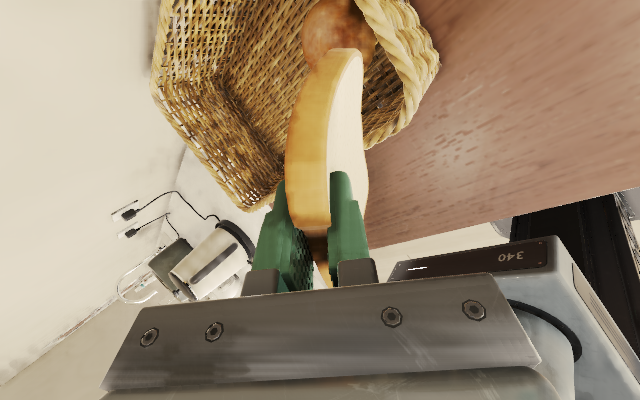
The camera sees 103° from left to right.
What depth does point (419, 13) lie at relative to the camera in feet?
0.838

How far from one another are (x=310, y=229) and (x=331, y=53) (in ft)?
0.267

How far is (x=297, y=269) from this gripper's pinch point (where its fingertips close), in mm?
47

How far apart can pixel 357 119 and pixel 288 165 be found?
9.3 centimetres

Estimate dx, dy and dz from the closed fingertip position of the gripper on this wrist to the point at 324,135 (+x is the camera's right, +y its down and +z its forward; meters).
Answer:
(0.002, -0.022, -0.051)

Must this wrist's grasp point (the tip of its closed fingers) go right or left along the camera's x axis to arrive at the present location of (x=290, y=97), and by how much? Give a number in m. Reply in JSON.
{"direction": "left", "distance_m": 0.046}

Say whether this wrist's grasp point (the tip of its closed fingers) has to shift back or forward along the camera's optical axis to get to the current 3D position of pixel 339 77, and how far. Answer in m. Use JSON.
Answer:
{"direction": "back", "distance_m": 0.032}

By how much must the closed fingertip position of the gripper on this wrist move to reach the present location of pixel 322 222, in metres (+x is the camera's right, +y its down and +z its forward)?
(0.001, 0.006, -0.045)

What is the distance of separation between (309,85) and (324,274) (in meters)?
0.086

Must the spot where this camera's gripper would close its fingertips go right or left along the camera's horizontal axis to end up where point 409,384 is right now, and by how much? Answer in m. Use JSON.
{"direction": "right", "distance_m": 0.017}

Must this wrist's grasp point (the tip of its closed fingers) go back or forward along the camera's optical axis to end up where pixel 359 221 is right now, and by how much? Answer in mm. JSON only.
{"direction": "back", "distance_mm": 41}

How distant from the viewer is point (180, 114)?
0.418 meters

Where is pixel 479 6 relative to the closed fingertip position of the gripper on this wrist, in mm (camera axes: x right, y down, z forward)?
(143, -176, 97)

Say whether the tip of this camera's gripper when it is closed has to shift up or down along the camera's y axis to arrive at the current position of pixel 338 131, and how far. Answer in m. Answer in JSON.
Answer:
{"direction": "up", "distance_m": 0.034}

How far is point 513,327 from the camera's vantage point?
52mm

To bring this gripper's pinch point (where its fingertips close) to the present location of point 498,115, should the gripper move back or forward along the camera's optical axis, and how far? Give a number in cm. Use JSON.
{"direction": "forward", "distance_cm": 13.4}

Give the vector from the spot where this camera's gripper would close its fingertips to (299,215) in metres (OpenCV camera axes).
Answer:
(-0.006, 0.003, -0.049)

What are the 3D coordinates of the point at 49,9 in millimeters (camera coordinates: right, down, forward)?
(-258, -181, 242)

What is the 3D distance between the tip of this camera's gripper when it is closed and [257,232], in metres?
0.660

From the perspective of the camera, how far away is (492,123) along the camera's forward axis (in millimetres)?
272
